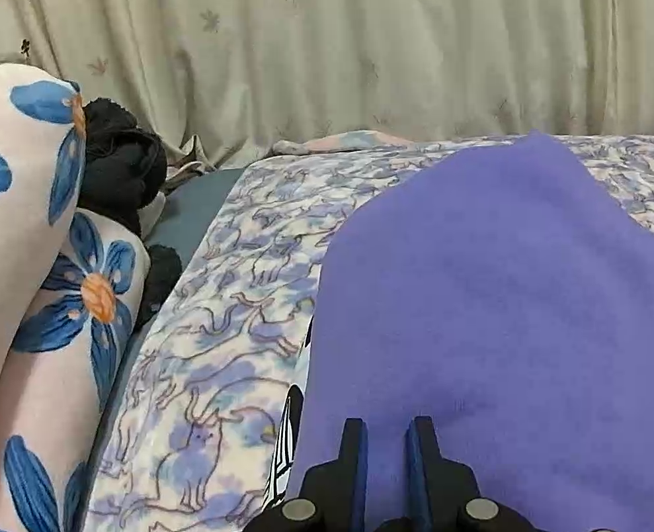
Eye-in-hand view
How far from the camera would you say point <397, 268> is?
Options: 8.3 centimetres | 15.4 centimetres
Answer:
15.4 centimetres
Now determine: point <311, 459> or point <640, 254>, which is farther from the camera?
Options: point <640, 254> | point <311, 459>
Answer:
point <640, 254>
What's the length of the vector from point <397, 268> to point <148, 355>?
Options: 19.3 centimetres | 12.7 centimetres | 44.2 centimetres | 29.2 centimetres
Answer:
44.2 centimetres
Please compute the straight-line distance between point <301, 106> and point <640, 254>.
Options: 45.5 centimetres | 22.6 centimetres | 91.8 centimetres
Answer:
91.8 centimetres
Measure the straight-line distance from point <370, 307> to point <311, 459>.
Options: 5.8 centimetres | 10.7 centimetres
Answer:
5.8 centimetres
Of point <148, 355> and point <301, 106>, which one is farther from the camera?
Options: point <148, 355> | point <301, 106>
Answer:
point <301, 106>
